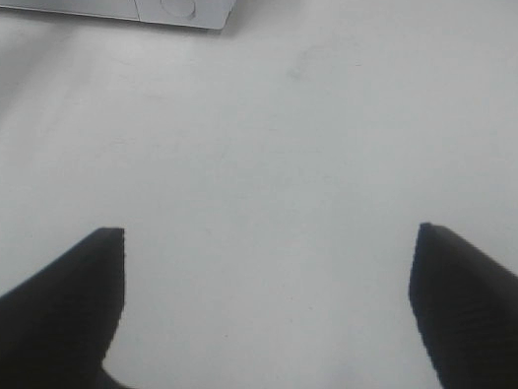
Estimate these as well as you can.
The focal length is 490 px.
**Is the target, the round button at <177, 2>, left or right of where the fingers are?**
Left, no doubt.

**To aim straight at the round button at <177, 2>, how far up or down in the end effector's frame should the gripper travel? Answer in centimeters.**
The round button at <177, 2> is 1.8 cm up.

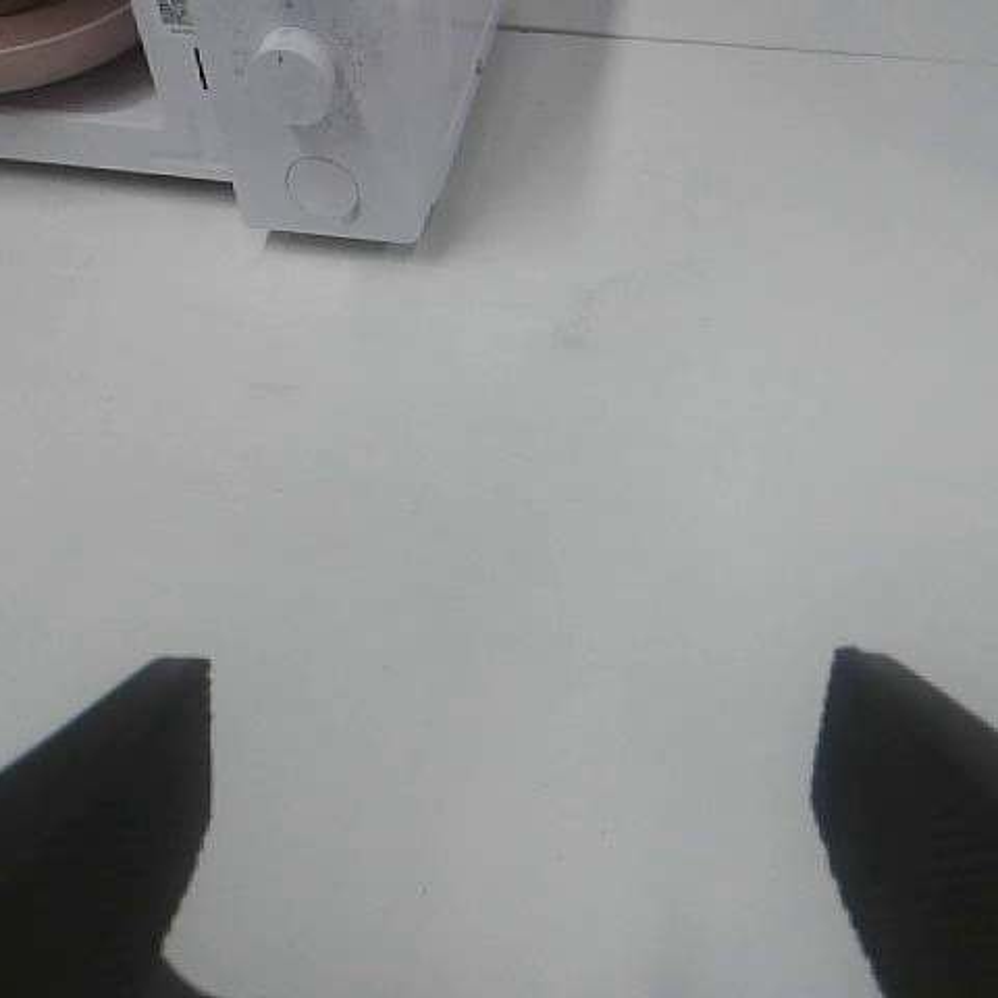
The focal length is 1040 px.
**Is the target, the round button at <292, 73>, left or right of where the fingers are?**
Left, no doubt.

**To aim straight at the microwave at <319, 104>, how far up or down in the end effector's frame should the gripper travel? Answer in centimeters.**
The microwave is 5.4 cm up.

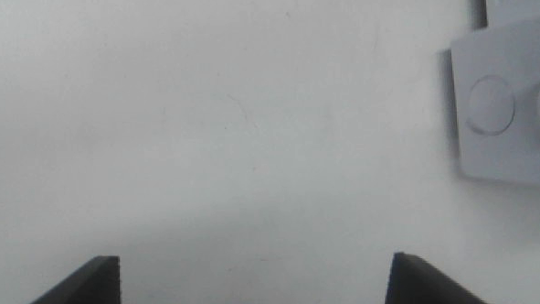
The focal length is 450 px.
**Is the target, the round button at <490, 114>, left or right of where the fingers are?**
Right, no doubt.

